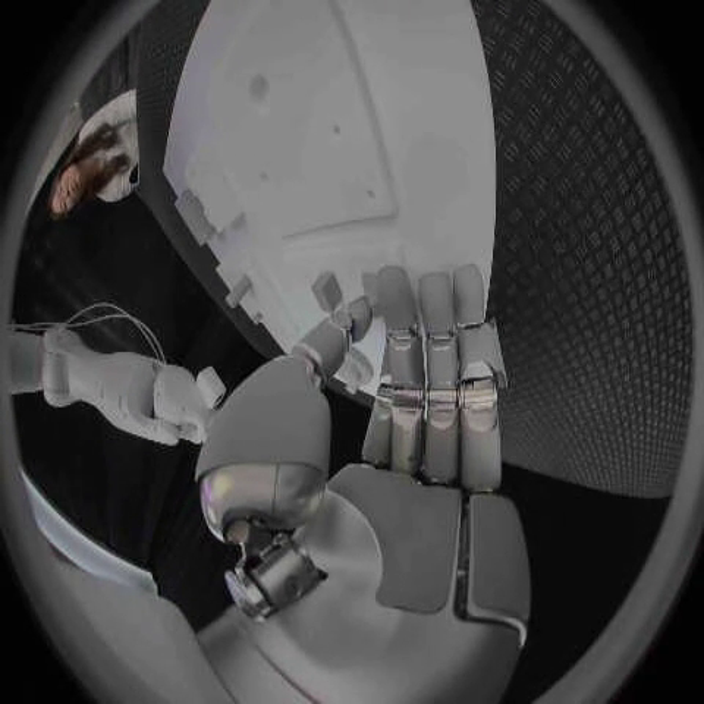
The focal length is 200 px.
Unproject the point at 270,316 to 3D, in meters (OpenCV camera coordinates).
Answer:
(-0.132, -0.045, 0.294)

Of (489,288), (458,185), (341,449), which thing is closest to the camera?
(458,185)

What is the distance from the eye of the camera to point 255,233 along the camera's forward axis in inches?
6.90

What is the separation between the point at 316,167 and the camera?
92mm

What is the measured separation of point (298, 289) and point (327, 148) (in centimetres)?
13.2

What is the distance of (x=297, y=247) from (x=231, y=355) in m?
1.34

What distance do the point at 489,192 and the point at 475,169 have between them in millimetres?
10

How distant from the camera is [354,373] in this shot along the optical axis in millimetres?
237

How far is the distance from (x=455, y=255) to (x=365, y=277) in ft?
0.19

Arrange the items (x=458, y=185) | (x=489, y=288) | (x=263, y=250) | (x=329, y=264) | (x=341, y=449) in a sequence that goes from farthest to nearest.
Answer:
1. (x=341, y=449)
2. (x=263, y=250)
3. (x=329, y=264)
4. (x=489, y=288)
5. (x=458, y=185)

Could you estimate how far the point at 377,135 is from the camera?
0.229 feet

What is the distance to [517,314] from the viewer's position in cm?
9.8

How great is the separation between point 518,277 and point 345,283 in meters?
0.12

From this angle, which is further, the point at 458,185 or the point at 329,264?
the point at 329,264

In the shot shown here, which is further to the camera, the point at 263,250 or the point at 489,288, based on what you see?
the point at 263,250

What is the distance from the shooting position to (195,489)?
105.7 cm

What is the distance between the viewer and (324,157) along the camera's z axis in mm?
85

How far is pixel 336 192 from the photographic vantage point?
0.10m

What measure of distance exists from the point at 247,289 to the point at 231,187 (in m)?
0.11

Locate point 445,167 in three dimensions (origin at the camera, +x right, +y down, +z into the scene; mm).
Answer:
(41, -66, 68)

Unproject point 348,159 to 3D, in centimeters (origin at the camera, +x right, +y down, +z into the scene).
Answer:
(-0.3, -7.7, 8.1)

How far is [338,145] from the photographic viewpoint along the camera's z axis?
0.256ft

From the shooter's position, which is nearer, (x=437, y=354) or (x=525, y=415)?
(x=437, y=354)
